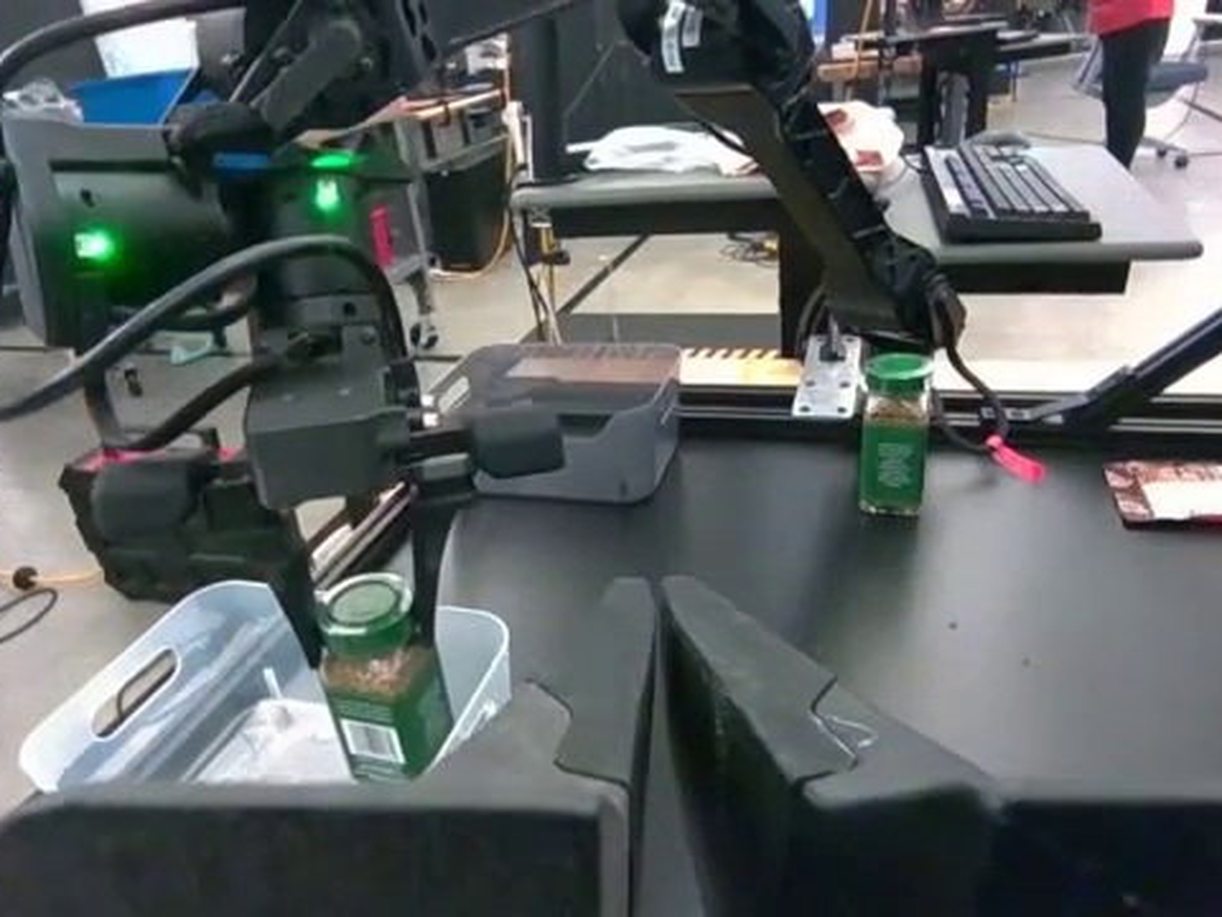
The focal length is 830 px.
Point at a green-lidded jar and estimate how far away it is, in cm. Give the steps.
Pixel: (383, 666)
Endpoints: (326, 696), (437, 659)
Apparent size = √((437 - 326)² + (696 - 659)²) = 117 px
Physical size ≈ 5.1 cm
Depth = focal length · physical size / apparent size = 830 · 5.1 / 117 = 36.2 cm
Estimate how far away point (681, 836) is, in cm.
37.8
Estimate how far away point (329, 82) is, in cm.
29.4
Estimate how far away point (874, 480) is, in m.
0.58
